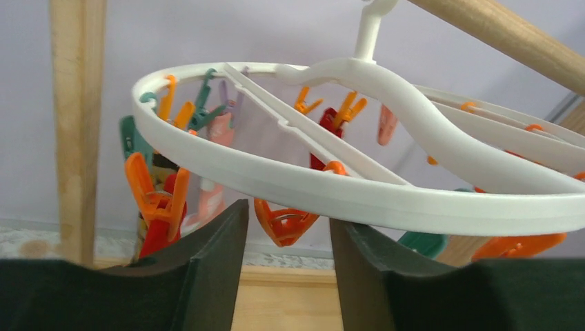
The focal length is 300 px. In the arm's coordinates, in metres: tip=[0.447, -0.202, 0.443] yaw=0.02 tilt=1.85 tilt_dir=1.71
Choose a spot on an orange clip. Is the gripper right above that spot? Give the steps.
Orange clip: pixel (285, 234)
Going straight down, the gripper lands at: (285, 213)
Gap right in the picture ≈ 0.003 m
Gap up in the picture ≈ -0.007 m
Picture right, in the arm's axes = (cos(yaw), sin(yaw)) = (cos(0.02), sin(0.02)) = (1.000, 0.020)
Picture up, in the arm's axes = (-sin(yaw), cos(yaw)) = (-0.020, 1.000)
Move = gap right × picture right + gap up × picture up = 0.003 × (1.000, 0.020) + (-0.007) × (-0.020, 1.000) = (0.003, -0.007) m
New position = tip + move = (0.447, -0.202) + (0.003, -0.007) = (0.450, -0.209) m
Length of the move = √(0.003² + (-0.007)²) = 0.008 m
Lined up (within 0.02 m)? 0.008 < 0.02, so yes
